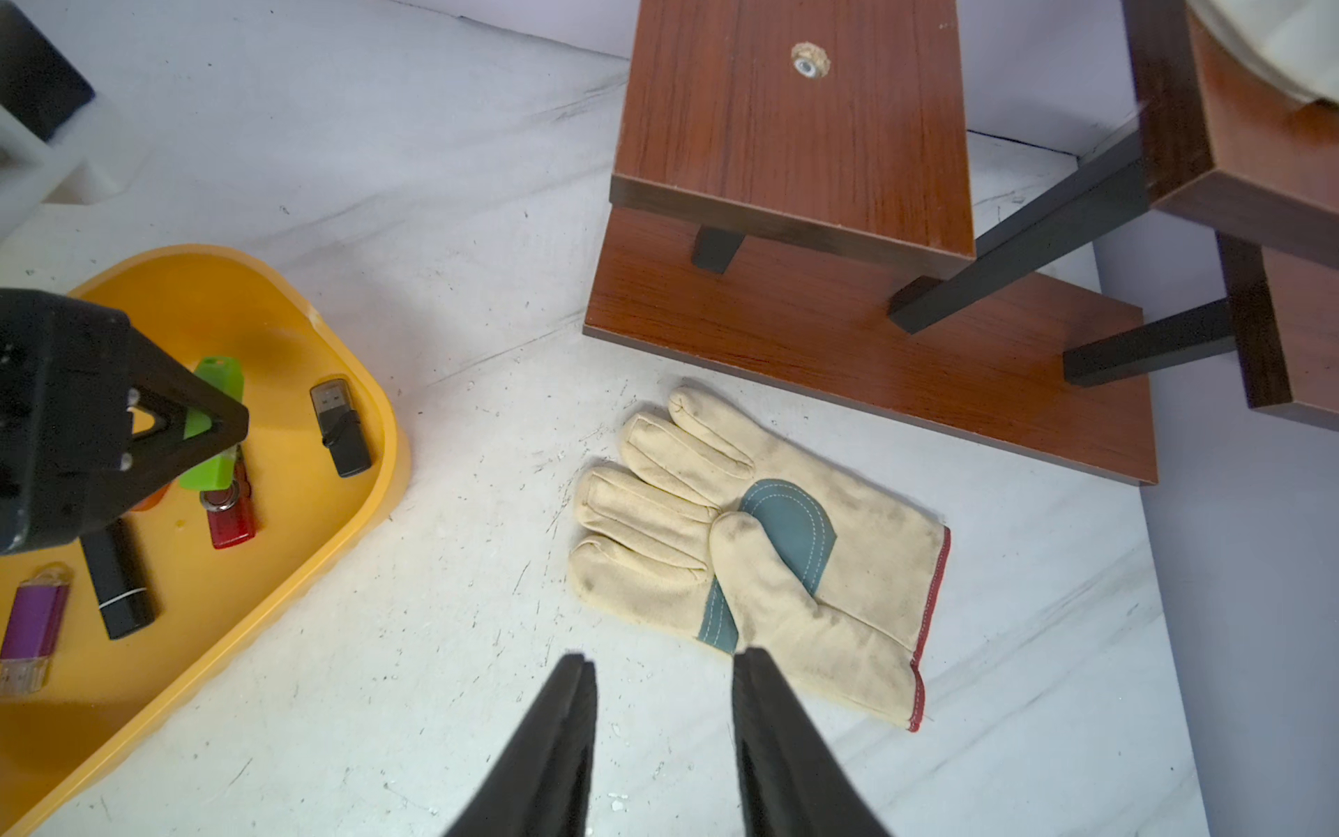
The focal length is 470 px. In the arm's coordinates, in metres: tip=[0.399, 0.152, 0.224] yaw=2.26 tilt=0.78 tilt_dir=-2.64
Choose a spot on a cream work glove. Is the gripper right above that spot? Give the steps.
Cream work glove: pixel (761, 559)
Spot straight below the gripper: (607, 604)
Gap right in the picture: about 0.094 m
Gap up in the picture: about 0.024 m
Picture right, in the arm's axes = (cos(yaw), sin(yaw)) = (cos(2.26), sin(2.26)) = (-0.636, 0.772)
Picture up, in the arm's axes = (-sin(yaw), cos(yaw)) = (-0.772, -0.636)
Move = gap right * picture right + gap up * picture up = 0.094 * (-0.636, 0.772) + 0.024 * (-0.772, -0.636) = (-0.078, 0.057) m
New position = tip + move = (0.399, 0.152) + (-0.078, 0.057) = (0.321, 0.209) m
Length of the move = sqrt((-0.078)^2 + 0.057^2) = 0.097 m
Lined up (within 0.02 m)? 0.097 >= 0.02, so no
